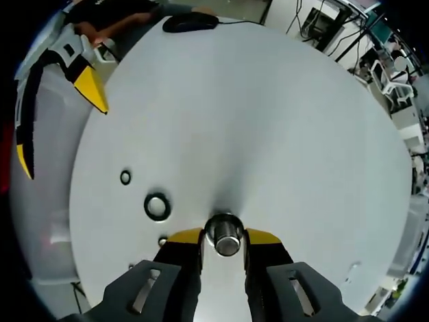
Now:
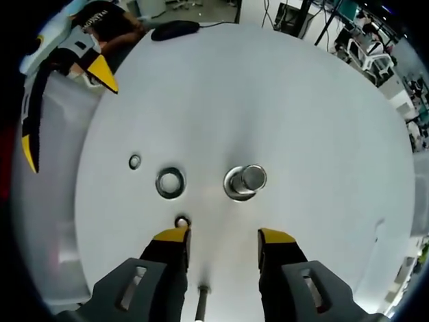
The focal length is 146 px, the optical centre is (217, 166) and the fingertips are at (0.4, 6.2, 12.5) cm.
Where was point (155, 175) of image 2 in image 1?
[143, 196]
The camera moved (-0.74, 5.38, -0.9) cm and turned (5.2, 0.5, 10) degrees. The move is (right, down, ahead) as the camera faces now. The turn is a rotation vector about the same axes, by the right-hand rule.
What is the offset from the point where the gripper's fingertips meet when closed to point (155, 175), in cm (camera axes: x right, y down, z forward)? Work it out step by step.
In image 1: (143, 196)
Lens distortion: too large to triangulate
Depth ≈ 16.0 cm
Right of the camera ≈ -7.3 cm
Down from the camera ≈ 1.0 cm
From the fingertips = (right, down, depth) - fingertips = (-7.3, 1.0, 16.0) - (0.4, 6.2, 12.5) = (-7.7, -5.2, 3.5) cm
Between the fingers? no
